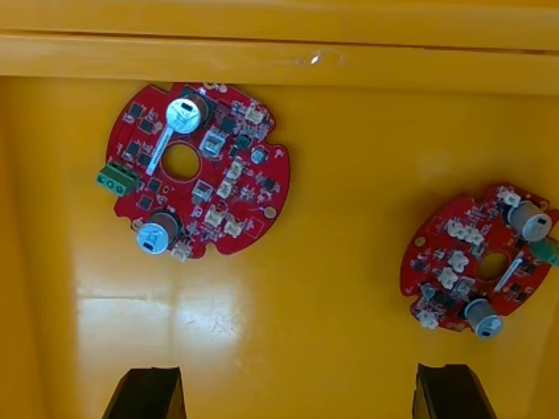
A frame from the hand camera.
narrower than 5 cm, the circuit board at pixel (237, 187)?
Nope
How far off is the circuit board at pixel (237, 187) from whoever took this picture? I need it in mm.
About 254 mm from the camera.
